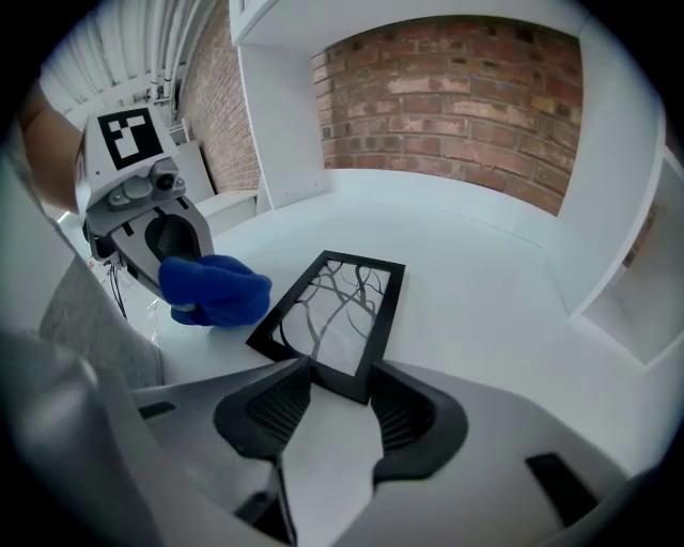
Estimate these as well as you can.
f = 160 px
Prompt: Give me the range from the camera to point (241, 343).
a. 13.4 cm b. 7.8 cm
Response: a

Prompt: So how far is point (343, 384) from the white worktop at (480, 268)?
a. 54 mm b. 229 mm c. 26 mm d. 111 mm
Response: b

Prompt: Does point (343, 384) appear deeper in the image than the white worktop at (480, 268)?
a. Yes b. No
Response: b

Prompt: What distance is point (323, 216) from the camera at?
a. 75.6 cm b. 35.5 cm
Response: b

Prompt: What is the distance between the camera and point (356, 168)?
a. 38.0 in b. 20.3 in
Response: b

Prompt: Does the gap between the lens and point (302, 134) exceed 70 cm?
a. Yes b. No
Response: b

